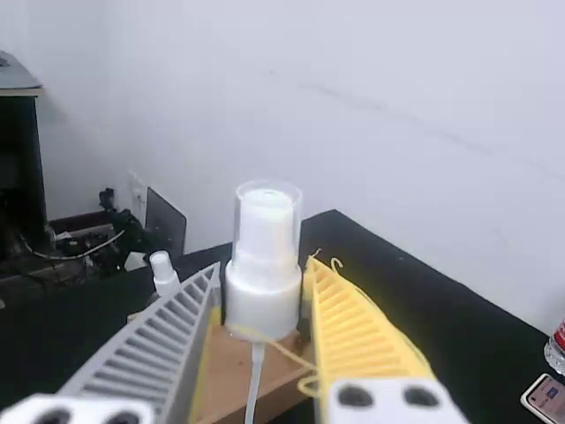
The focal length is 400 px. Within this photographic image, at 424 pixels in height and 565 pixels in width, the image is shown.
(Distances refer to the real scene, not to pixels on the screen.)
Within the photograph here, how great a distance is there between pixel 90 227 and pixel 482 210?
170.1cm

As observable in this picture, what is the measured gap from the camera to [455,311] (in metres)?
0.625

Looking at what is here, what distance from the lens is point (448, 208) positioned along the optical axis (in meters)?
0.684

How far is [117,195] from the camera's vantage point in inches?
70.48

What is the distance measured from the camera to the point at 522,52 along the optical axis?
564mm

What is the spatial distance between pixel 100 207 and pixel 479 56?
68.68 inches

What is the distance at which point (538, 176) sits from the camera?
578 mm

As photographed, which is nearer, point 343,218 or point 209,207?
point 343,218

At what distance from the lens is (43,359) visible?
17.38 inches

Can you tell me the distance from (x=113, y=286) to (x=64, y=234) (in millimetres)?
1396

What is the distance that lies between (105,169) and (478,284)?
5.342 feet

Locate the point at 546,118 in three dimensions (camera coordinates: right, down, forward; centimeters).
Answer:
(38.0, -12.3, 55.8)

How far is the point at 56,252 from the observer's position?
5.549 feet

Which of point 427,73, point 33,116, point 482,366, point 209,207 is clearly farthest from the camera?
point 33,116

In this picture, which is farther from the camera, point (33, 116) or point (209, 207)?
point (33, 116)

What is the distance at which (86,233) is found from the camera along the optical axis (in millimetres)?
1813

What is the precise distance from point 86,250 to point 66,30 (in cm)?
87.9

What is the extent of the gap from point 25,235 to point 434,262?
5.527 ft

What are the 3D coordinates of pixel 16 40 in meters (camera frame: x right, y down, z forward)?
(-0.988, -0.643, 1.542)

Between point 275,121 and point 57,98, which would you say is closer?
point 275,121

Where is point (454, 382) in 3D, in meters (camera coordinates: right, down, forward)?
(0.225, 0.217, 0.500)

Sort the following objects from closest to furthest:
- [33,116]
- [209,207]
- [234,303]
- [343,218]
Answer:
[234,303]
[343,218]
[209,207]
[33,116]

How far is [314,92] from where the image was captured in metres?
0.845
